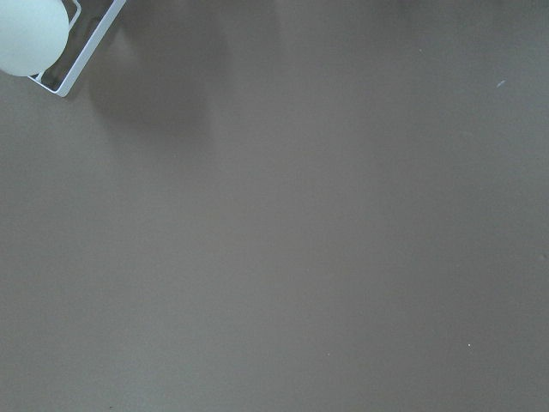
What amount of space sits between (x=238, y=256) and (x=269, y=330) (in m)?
0.078

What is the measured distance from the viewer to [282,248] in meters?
0.387

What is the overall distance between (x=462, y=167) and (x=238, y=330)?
266 millimetres

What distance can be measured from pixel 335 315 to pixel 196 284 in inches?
5.48

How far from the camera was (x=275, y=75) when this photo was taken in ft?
1.274

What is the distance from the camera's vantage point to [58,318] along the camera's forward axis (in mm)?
399

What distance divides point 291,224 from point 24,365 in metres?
0.304

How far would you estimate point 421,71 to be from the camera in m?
0.381

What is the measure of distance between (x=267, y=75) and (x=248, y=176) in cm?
9.9

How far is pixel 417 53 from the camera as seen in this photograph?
381 mm

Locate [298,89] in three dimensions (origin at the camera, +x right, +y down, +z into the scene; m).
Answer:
(0.023, -0.115, 0.387)

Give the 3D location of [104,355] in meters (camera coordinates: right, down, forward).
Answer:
(-0.170, 0.147, 0.396)

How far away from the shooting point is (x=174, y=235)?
1.289 feet

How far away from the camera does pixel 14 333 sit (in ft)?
1.316

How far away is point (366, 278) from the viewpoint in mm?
383

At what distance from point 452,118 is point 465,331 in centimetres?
20.3

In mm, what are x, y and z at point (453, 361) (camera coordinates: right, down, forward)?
(169, 146, 378)

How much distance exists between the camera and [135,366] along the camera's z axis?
15.53 inches
